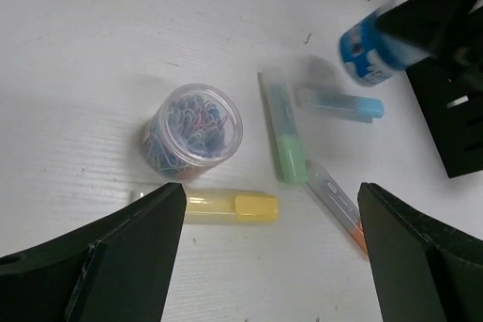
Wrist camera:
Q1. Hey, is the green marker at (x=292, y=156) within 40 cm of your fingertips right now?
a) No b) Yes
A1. b

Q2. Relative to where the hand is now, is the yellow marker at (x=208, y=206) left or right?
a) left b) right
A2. a

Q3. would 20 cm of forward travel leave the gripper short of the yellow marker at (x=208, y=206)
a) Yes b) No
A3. b

